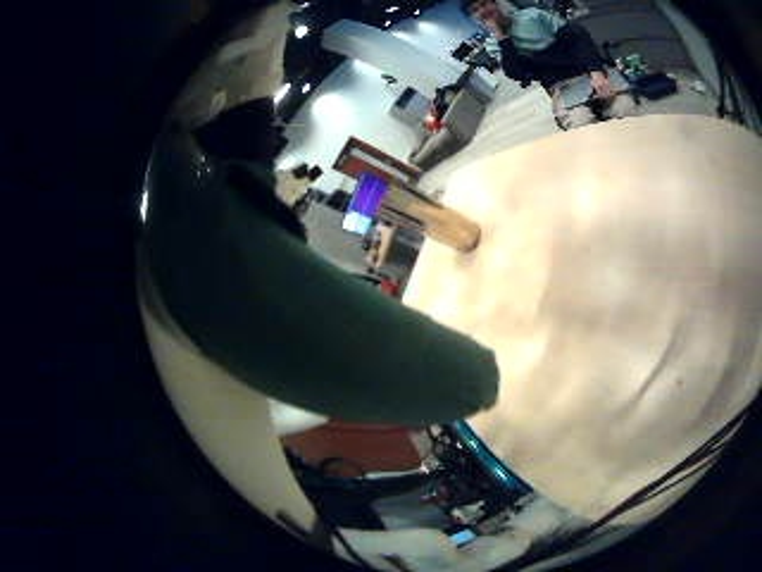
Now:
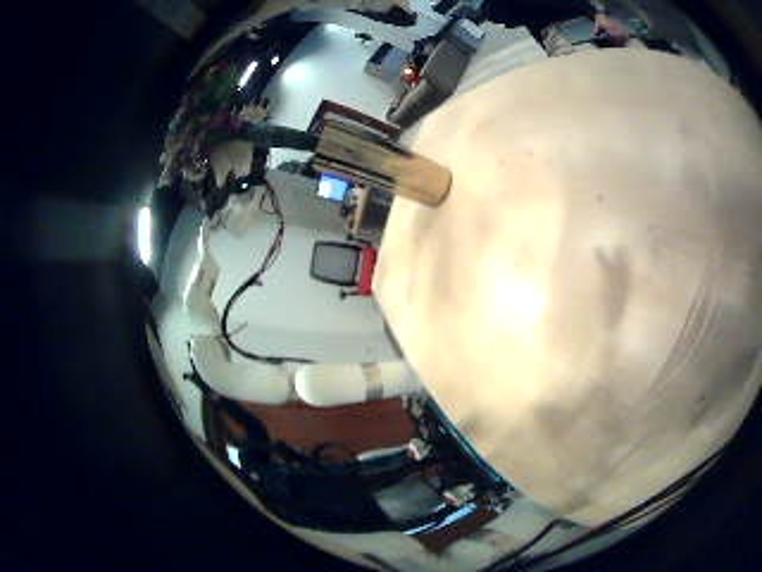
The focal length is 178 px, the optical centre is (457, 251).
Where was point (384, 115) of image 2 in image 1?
[406, 157]
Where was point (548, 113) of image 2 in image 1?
[556, 185]
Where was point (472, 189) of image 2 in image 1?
[498, 242]
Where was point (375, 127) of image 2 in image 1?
[398, 169]
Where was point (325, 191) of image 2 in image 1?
[349, 225]
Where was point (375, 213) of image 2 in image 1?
[395, 249]
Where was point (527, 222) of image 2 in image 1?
[540, 269]
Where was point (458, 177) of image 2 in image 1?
[486, 231]
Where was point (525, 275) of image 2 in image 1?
[539, 305]
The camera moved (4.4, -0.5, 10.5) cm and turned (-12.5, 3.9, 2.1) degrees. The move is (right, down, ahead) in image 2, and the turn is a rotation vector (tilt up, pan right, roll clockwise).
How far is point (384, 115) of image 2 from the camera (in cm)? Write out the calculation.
In image 1: (406, 157)
Lens distortion: too large to triangulate
Depth by eye ≈ 317.7 cm
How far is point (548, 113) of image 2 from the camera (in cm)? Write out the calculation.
In image 1: (556, 185)
Lens distortion: too large to triangulate
Depth by eye ≈ 22.3 cm
